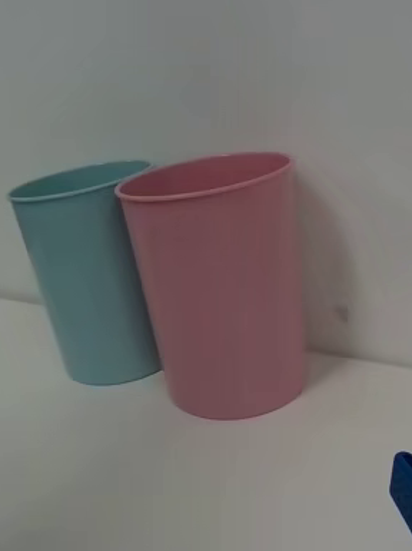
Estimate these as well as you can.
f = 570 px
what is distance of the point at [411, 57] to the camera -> I'd say 18.6 inches.
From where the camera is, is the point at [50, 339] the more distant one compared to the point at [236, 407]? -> Yes
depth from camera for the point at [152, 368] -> It's about 25.2 inches away.
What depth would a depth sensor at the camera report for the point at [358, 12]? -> Approximately 19.0 inches.
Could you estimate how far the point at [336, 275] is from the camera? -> The camera is 23.1 inches from the point at [336, 275].
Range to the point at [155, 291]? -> Looks like 20.1 inches.
